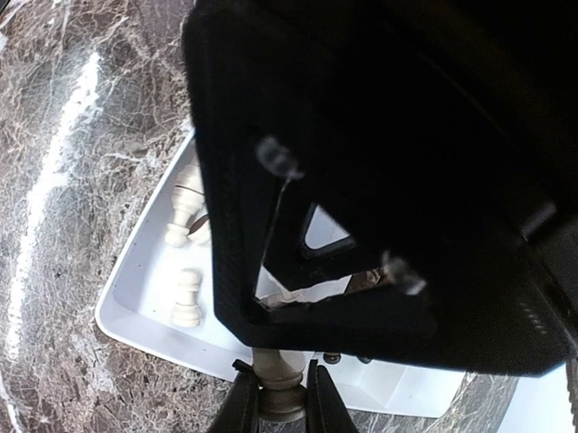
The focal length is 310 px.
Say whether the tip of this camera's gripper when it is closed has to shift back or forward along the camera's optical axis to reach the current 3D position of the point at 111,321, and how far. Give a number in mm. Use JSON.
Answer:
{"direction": "forward", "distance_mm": 18}

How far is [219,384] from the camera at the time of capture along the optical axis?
16.0 cm

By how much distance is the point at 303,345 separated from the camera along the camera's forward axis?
66mm

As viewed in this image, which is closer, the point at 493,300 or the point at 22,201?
the point at 493,300

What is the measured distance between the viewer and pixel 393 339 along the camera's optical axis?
0.046m

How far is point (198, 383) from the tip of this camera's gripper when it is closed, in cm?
8.8

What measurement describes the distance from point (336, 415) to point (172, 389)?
0.405 ft

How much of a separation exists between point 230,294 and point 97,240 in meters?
0.100

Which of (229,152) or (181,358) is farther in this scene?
(181,358)

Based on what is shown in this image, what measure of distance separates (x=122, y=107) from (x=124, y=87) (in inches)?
0.45

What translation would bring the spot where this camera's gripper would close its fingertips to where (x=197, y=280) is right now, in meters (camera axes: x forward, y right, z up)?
(0.057, -0.042, 0.020)

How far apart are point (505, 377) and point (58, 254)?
525 mm

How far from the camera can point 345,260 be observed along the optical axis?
0.296 feet

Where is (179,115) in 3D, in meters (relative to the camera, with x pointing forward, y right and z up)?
(0.149, -0.052, 0.052)

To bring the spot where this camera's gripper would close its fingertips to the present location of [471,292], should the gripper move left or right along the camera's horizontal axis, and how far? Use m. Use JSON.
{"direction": "right", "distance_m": 0.023}

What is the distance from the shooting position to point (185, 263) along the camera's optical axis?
149 millimetres

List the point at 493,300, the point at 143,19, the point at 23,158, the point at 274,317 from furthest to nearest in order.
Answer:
the point at 143,19
the point at 23,158
the point at 274,317
the point at 493,300

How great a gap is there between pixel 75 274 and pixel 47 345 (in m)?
0.044

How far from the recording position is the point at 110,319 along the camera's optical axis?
113 millimetres

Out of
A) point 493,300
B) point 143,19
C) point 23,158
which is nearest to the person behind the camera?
point 493,300

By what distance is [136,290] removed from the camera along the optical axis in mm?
139

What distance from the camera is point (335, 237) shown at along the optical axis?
0.600 feet

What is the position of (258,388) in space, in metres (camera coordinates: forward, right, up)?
(0.078, -0.006, -0.048)

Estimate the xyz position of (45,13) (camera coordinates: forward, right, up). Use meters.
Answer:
(0.111, -0.131, 0.114)

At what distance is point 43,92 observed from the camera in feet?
0.384

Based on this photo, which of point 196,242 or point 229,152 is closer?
point 229,152

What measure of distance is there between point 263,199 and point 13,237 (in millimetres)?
144
